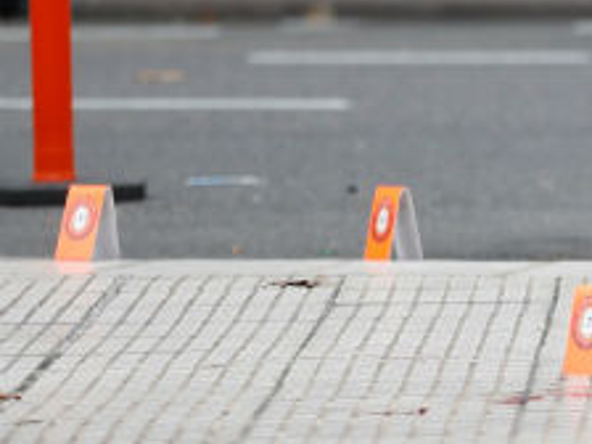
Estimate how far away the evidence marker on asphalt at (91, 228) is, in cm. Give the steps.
Opposite edges: (86, 184), (86, 263)
Physical size ~ 15.9 cm
Size in pixels = 263 - 184 = 79 px
Focal length ~ 6830 px
Depth = focal length * physical size / size in pixels = 6830 * 15.9 / 79 = 1374.6 cm
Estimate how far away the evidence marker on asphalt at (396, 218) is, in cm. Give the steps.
Opposite edges: (392, 184), (392, 261)
Physical size ~ 15.3 cm
Size in pixels = 261 - 184 = 77 px
Depth = focal length * physical size / size in pixels = 6830 * 15.3 / 77 = 1357.1 cm
